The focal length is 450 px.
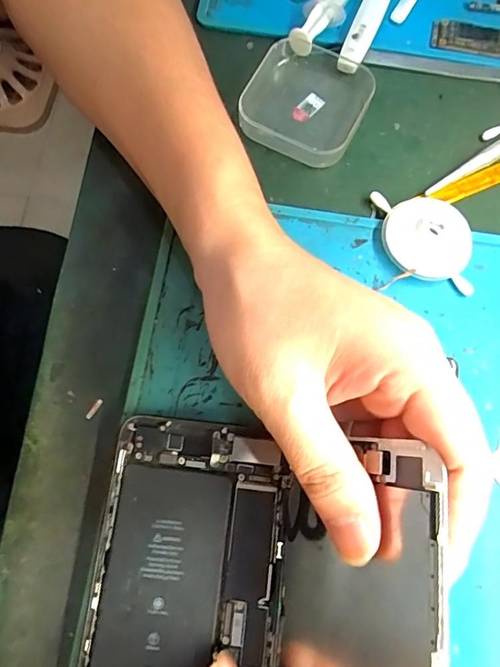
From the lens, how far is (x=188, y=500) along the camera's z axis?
194mm

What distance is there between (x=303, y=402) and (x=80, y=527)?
4.90 inches

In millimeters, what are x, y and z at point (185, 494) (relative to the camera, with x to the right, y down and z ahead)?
(-28, 70, 194)

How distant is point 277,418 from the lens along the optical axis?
15.0cm

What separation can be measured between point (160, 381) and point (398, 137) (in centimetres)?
18.4

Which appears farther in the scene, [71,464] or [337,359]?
[71,464]

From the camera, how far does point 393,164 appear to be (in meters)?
0.248

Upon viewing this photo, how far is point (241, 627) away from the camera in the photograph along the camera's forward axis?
0.599 feet

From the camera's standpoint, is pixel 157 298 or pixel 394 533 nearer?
pixel 394 533

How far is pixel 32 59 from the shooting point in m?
1.051

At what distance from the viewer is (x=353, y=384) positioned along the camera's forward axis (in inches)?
5.86

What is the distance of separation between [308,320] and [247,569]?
113 mm

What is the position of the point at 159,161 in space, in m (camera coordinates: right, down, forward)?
(-0.039, -0.073, 0.190)

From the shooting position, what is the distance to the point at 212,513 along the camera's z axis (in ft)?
0.630

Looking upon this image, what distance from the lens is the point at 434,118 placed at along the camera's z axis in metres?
0.253

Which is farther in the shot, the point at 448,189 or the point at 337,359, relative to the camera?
the point at 448,189

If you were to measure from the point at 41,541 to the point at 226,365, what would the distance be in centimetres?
11.9

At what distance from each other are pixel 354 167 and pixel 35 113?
1.110m

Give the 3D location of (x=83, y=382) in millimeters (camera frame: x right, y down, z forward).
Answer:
(-80, 23, 214)

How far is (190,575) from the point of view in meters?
0.187

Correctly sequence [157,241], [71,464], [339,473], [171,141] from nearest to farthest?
[339,473] → [171,141] → [71,464] → [157,241]

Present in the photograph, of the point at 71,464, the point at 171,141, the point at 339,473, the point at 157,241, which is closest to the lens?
the point at 339,473

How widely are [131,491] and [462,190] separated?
22.5 cm
